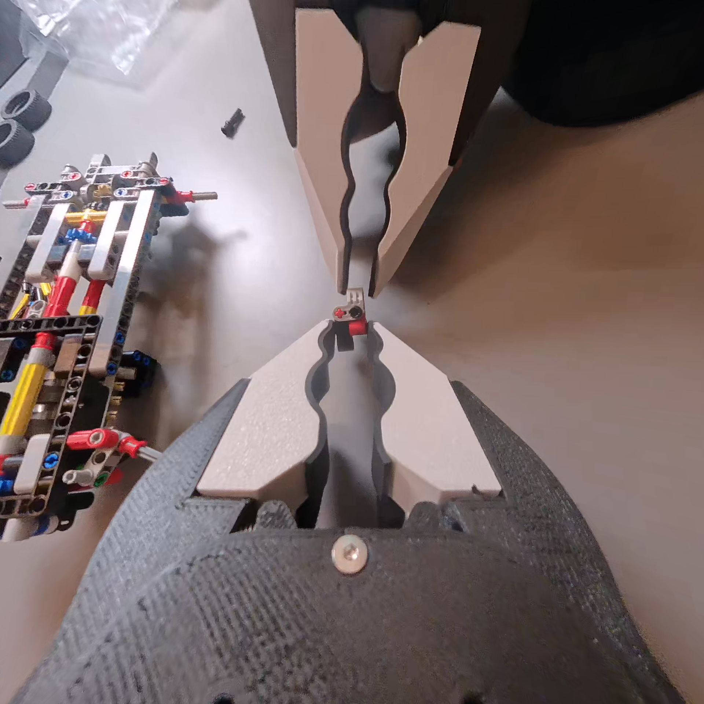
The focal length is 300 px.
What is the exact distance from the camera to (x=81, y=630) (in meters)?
0.04

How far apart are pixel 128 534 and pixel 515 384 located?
0.15m

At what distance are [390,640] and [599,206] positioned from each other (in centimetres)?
21.0

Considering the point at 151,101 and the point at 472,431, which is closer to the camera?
the point at 472,431

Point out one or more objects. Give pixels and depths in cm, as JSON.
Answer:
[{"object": "table", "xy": [552, 343], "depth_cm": 14.4}, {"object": "lego chassis", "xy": [68, 323], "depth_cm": 14.5}]

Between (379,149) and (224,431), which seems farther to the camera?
(379,149)

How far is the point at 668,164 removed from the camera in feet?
0.52

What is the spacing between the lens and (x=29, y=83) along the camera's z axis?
1.083 ft

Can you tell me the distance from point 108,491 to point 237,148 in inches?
9.88

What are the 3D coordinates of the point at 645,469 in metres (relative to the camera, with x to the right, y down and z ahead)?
(0.121, 0.048, 0.122)

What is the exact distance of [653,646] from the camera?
10.6 centimetres

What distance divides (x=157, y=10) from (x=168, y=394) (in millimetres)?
385

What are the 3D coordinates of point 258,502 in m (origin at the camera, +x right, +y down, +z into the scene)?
(-0.020, 0.032, 0.063)

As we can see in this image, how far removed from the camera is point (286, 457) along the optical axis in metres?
0.07

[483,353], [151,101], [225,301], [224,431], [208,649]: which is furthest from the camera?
[151,101]

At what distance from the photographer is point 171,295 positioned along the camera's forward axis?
0.20 m

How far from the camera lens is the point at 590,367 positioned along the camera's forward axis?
137mm

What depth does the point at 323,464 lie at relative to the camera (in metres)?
0.08
